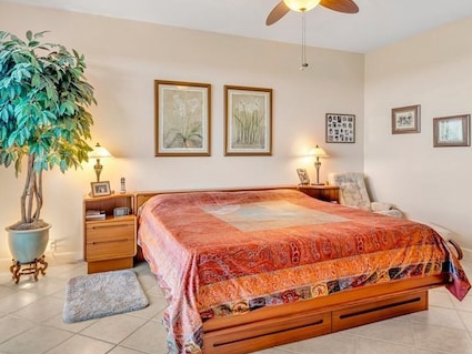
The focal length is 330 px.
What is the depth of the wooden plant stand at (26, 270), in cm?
318.4
